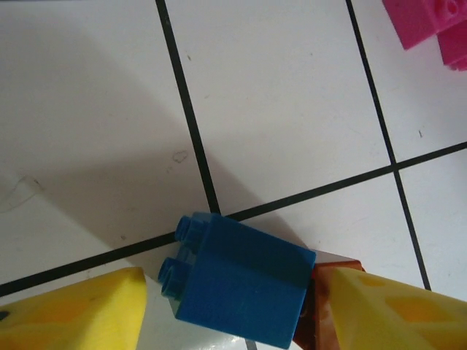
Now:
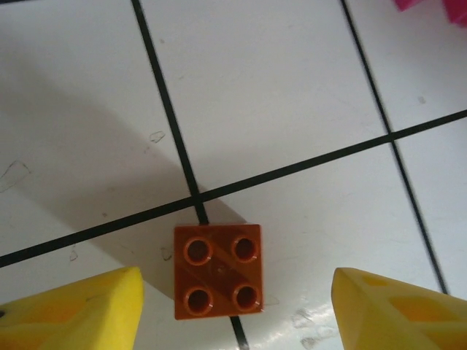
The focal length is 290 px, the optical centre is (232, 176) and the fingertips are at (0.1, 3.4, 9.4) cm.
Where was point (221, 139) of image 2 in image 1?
[243, 162]
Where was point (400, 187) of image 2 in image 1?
[401, 214]
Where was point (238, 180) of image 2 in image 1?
[259, 204]
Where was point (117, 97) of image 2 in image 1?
[140, 112]
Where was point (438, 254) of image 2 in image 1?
[429, 278]
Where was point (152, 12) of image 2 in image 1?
[181, 26]
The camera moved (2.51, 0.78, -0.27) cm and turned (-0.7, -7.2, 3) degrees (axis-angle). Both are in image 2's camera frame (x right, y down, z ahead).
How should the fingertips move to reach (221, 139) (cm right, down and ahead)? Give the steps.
Same point in image 1: (243, 162)
Lens distortion: small
With the camera's turn undone = (243, 162) rotated by (0.7, 7.2, -3) degrees = (279, 157)
Disparity in x = 279 − 221 = 58 px
Pixels from centre = 279 − 232 = 47 px
Depth = (focal length × move right − pixels from centre × move ahead) ÷ disparity = (290 × 2.51 − 47 × (-0.27)) ÷ 58 = (727.9 − (-12.69)) ÷ 58 = 740.59 ÷ 58 = 12.8 cm
Right of the camera = (x − centre x) × depth ÷ focal length = (221 − 232) × 12.8 ÷ 290 = -0.5 cm
Down from the camera = (y − centre y) × depth ÷ focal length = (139 − 176) × 12.8 ÷ 290 = -1.6 cm
Offset = (right, down, depth) − fingertips = (-0.5, -1.6, 12.8) − (0.1, 3.4, 9.4) = (-0.6, -5.0, 3.4) cm
Between the fingers? no
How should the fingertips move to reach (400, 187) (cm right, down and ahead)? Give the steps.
Same point in image 1: (401, 214)
Lens distortion: small
With the camera's turn undone = (401, 214) rotated by (0.7, 7.2, -3) degrees = (456, 203)
Disparity in x = 456 − 400 = 56 px
Pixels from centre = 456 − 232 = 224 px
Depth = (focal length × move right − pixels from centre × move ahead) ÷ disparity = (290 × 2.51 − 224 × (-0.27)) ÷ 56 = (727.9 − (-60.48)) ÷ 56 = 788.38 ÷ 56 = 14.1 cm
Right of the camera = (x − centre x) × depth ÷ focal length = (400 − 232) × 14.1 ÷ 290 = 8.2 cm
Down from the camera = (y − centre y) × depth ÷ focal length = (187 − 176) × 14.1 ÷ 290 = 0.5 cm
Offset = (right, down, depth) − fingertips = (8.2, 0.5, 14.1) − (0.1, 3.4, 9.4) = (8.1, -2.9, 4.7) cm
Between the fingers? no
